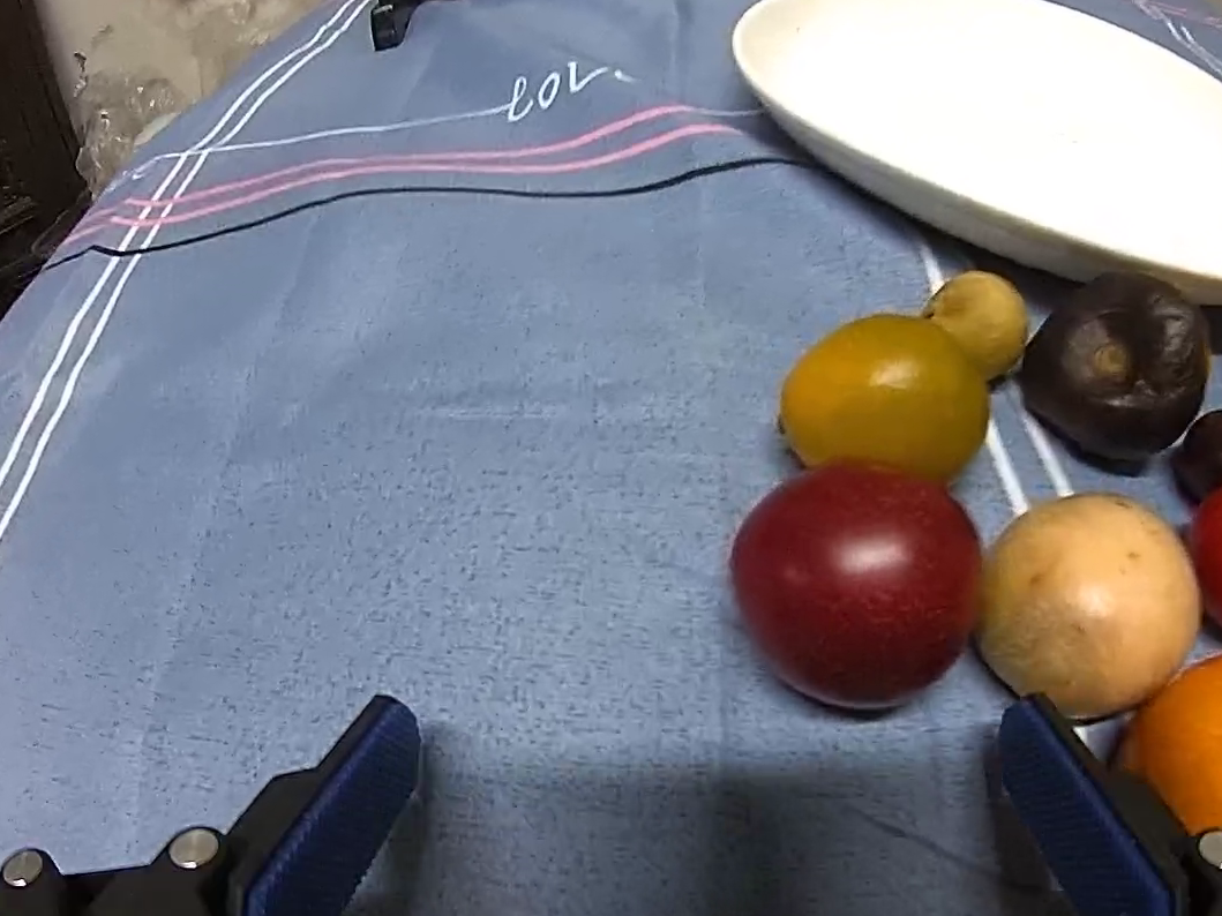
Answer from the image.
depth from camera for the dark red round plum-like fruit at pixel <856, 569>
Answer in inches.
It's about 4.0 inches away.

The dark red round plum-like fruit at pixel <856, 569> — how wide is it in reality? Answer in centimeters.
Close to 4.0 centimeters.

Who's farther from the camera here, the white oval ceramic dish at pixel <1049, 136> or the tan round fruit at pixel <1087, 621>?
I'd go with the white oval ceramic dish.

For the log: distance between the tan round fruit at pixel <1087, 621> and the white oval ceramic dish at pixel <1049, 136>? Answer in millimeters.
About 227 millimeters apart.

